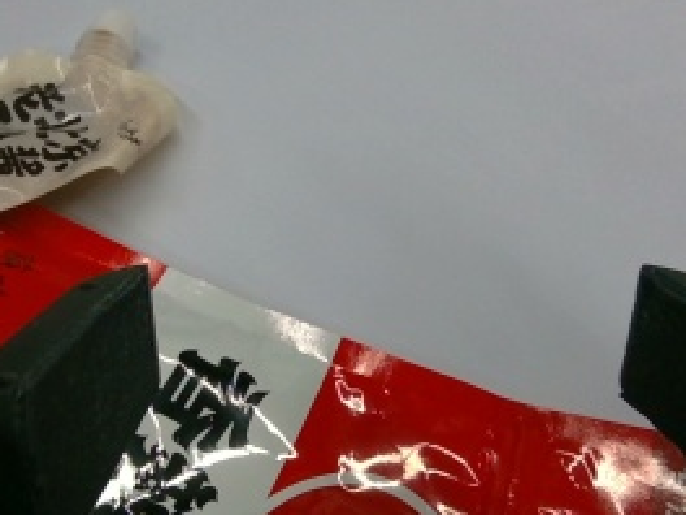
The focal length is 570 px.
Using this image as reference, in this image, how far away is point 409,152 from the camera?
0.738 feet

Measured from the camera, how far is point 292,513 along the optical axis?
137 mm

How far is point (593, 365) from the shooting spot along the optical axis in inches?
7.00

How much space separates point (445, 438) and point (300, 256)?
0.074 metres

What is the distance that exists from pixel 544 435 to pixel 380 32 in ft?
0.660

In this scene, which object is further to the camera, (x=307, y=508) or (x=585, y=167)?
(x=585, y=167)

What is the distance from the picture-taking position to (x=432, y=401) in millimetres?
161

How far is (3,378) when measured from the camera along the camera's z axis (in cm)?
6.1

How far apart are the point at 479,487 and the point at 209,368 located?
0.255 ft

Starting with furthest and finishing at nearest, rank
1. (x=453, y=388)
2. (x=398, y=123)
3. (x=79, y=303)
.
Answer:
1. (x=398, y=123)
2. (x=453, y=388)
3. (x=79, y=303)

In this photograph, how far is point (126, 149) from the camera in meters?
0.180

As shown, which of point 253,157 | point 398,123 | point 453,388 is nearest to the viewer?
point 453,388

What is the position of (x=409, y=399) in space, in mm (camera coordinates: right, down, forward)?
(19, 40, 161)

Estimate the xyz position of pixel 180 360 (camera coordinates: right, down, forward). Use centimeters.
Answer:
(-4.4, 2.8, 15.3)

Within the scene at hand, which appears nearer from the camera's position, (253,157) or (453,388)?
(453,388)

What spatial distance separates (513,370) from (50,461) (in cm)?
13.9

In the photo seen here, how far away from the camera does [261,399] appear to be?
0.503ft

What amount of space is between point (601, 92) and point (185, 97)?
0.191m

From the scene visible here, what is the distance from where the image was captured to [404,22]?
0.921ft

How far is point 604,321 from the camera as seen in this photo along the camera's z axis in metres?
0.188

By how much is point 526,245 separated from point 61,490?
17.3 centimetres

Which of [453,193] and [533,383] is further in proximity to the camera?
[453,193]

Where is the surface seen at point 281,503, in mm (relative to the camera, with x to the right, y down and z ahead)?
(-15, 60, 138)
